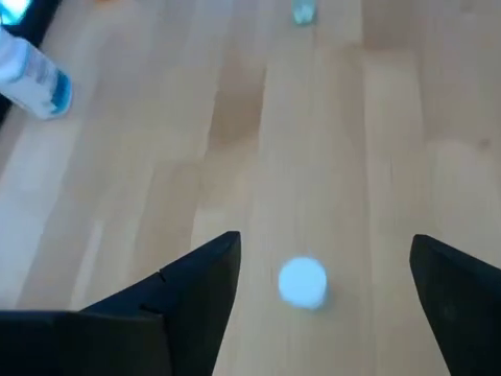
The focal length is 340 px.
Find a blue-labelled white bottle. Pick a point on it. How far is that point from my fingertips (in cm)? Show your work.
Where the fingertips would meet: at (327, 250), depth ≈ 11.0 cm
Blue-labelled white bottle: at (23, 74), depth ≈ 31.0 cm
Ahead = object depth − fingertip depth = 31.0 − 11.0 = 20.0 cm
Right of the fingertips ≈ -26.3 cm
Down from the fingertips ≈ -12.7 cm
Distance = √(ahead² + right² + down²) = √(20.0² + (-26.3)² + (-12.7)²) = 35.4 cm
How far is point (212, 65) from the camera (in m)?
0.348
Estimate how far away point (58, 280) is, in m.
0.276
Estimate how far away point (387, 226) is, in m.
0.250
